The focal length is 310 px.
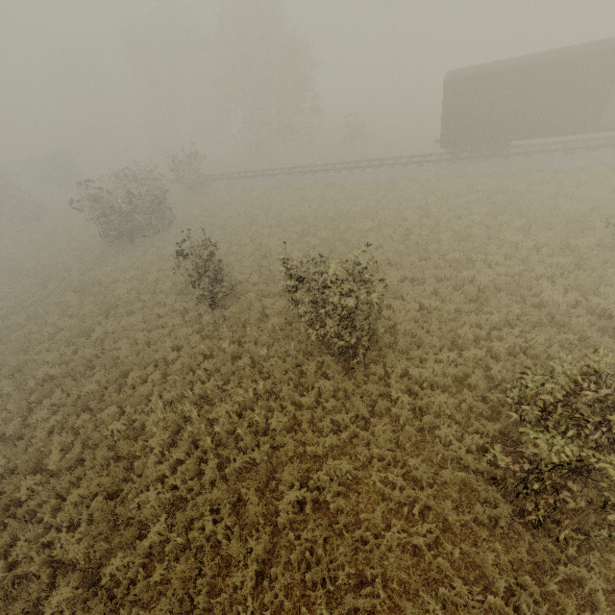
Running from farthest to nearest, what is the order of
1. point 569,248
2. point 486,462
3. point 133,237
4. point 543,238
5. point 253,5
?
point 253,5, point 133,237, point 543,238, point 569,248, point 486,462

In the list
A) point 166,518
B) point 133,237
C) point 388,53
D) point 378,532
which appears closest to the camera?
point 378,532

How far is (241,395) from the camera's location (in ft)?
30.5

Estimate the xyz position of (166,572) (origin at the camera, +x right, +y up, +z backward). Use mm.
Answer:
(-3001, -5643, -6555)

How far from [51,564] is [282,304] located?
962cm

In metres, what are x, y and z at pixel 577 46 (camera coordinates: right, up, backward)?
(13.92, 13.47, -15.88)

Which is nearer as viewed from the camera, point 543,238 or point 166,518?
point 166,518

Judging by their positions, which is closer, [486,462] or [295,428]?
[486,462]

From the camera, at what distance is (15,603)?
6.51m

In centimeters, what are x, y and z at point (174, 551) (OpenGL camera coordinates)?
(-293, -536, -677)

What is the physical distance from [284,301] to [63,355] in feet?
32.0

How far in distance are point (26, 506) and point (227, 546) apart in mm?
6177

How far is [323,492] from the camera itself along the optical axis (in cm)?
696

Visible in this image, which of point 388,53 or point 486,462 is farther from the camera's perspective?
point 388,53

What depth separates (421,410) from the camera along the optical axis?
329 inches

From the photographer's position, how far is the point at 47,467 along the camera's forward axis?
349 inches

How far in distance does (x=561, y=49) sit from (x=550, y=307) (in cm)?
1586

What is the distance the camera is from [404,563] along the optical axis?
5.87 metres

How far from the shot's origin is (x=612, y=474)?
4.48 metres

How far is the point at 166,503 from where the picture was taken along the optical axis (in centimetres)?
770
